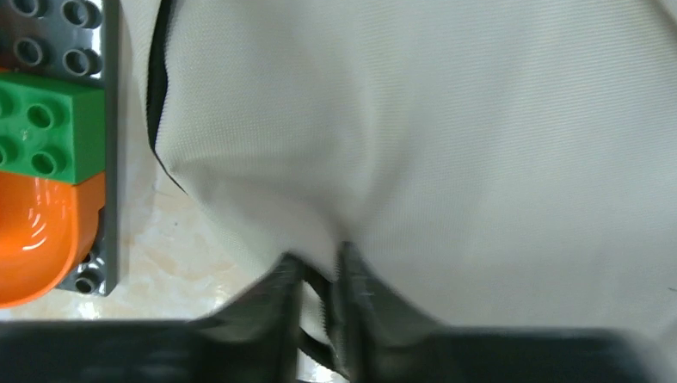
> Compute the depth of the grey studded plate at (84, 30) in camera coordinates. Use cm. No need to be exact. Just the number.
13
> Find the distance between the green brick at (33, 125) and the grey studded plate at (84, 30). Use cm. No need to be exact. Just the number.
4
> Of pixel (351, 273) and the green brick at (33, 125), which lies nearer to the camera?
pixel (351, 273)
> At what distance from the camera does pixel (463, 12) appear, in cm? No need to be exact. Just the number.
14
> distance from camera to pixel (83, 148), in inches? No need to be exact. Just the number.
5
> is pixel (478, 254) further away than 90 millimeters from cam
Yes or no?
Yes
